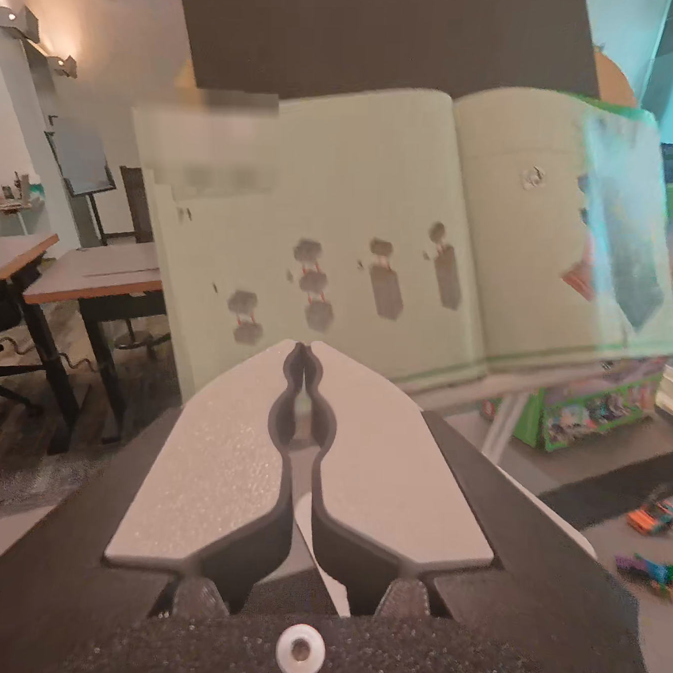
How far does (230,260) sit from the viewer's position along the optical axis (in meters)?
0.226

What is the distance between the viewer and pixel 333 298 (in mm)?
235

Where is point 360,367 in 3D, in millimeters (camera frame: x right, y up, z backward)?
(6, -9, -111)

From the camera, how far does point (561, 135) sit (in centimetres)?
28.5

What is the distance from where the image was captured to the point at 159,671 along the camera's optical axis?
0.137ft

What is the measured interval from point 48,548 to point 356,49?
0.973ft

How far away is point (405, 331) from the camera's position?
24.1cm

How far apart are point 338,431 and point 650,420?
0.590 metres

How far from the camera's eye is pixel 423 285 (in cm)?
24.7

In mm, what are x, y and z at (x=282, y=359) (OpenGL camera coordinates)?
(-15, -7, -112)

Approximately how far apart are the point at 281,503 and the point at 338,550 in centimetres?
1.3

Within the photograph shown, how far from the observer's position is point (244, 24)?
0.245 m

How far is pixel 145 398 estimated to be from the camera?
1.910m

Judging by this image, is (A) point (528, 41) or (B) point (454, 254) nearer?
(B) point (454, 254)

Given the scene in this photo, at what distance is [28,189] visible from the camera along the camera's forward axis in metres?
3.407

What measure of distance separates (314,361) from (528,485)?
39.5cm

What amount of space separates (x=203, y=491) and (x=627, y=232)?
1.132 ft

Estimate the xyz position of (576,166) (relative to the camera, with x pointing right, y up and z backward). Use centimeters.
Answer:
(15.4, 10.8, -28.6)

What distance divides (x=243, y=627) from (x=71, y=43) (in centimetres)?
697.5
